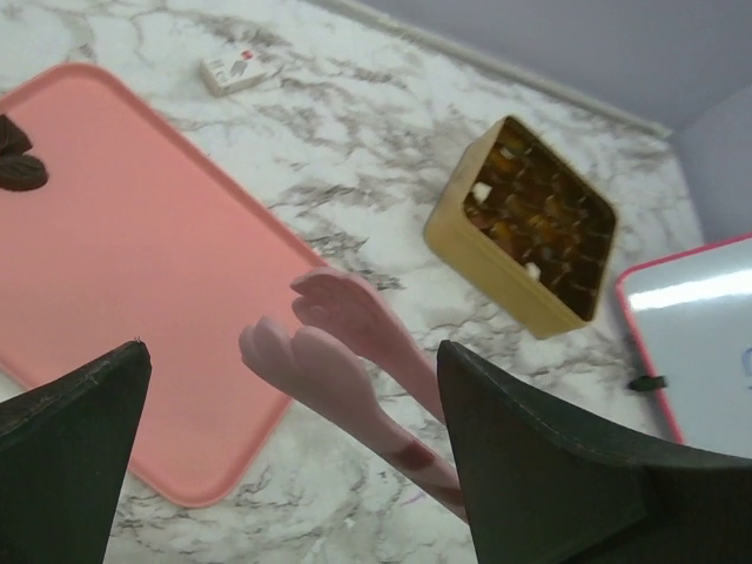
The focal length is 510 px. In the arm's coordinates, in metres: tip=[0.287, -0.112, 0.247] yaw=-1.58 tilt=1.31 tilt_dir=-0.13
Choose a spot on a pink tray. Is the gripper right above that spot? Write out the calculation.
Pink tray: pixel (140, 252)
Where the gripper would land: (161, 443)
Error right in the image ~ -0.031 m
Error up in the image ~ 0.138 m
Image right, in the arm's axes = (cos(yaw), sin(yaw)) = (cos(-1.58), sin(-1.58)) = (-0.009, -1.000)
Image up, in the arm's axes = (-sin(yaw), cos(yaw)) = (1.000, -0.009)
Move = error right * image right + error up * image up = -0.031 * (-0.009, -1.000) + 0.138 * (1.000, -0.009) = (0.138, 0.030) m
Target = tip + move = (0.287, -0.112) + (0.138, 0.030) = (0.425, -0.082) m
Distance to move = sqrt(0.138**2 + 0.030**2) = 0.141 m
Lined up (within 0.02 m)? 0.141 >= 0.02, so no
